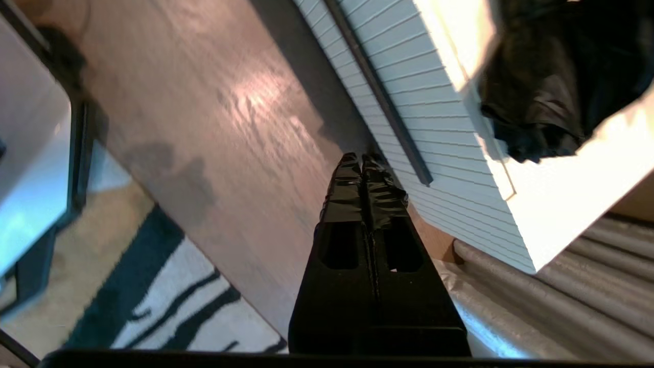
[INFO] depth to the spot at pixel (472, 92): 38 cm.
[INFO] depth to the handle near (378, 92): 50 cm.
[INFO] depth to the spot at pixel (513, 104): 32 cm.
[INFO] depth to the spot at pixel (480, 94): 38 cm.
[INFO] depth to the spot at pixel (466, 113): 38 cm.
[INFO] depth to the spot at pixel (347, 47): 53 cm.
